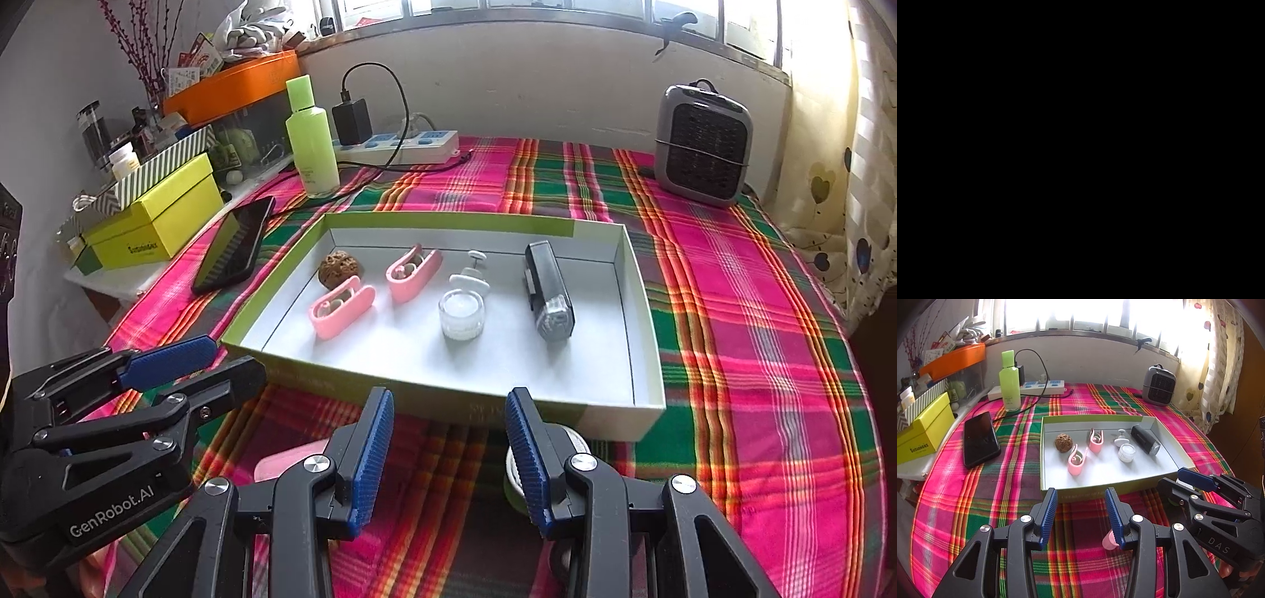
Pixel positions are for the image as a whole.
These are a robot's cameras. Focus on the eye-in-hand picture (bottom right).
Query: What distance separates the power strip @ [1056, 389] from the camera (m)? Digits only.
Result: 0.386
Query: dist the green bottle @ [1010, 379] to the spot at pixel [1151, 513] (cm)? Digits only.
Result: 37.2
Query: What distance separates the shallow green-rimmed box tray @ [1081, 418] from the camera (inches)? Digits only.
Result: 9.9
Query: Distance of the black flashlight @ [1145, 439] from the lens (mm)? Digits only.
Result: 235
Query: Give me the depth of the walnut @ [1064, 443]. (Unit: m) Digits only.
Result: 0.209
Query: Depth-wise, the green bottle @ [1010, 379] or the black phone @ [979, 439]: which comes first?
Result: black phone
